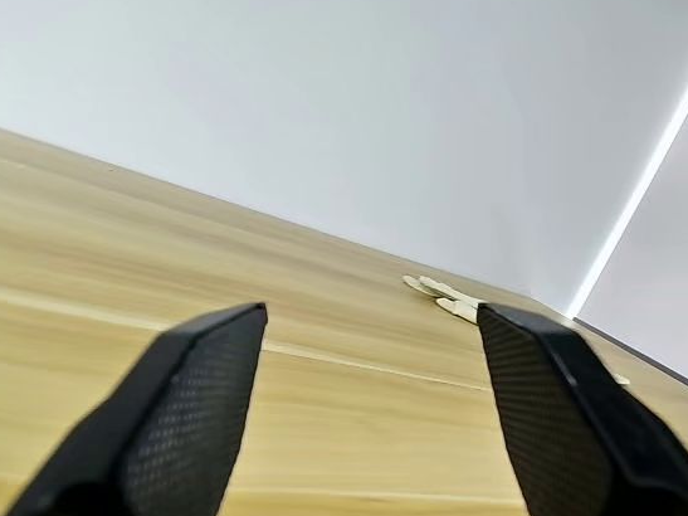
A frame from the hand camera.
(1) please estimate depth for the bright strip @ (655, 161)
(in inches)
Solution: 31.9 inches
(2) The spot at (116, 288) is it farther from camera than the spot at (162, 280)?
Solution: no
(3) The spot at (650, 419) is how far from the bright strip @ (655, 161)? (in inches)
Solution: 38.7 inches
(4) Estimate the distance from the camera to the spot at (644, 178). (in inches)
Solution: 32.0 inches
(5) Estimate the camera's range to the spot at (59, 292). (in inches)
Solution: 8.9 inches
